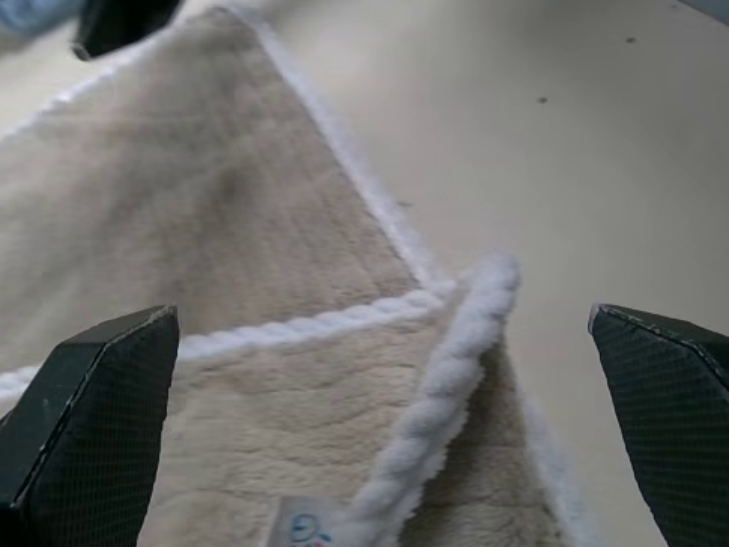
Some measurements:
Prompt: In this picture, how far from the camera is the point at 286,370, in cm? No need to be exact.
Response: 17 centimetres

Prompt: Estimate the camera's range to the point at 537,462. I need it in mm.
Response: 136 millimetres

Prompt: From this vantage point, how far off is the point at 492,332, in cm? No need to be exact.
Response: 11 centimetres

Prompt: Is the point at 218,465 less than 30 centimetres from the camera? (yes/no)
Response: Yes

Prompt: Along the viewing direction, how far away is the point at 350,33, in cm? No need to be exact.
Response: 26 centimetres

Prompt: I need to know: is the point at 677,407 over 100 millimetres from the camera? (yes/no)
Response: No

